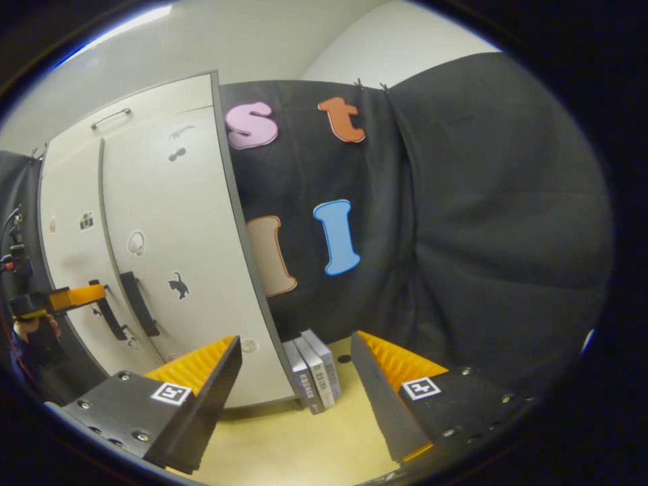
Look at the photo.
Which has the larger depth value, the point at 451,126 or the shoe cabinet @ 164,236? The point at 451,126.
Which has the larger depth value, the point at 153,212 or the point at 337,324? The point at 337,324.
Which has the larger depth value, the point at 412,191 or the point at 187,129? The point at 412,191.
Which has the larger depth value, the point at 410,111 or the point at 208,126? The point at 410,111.
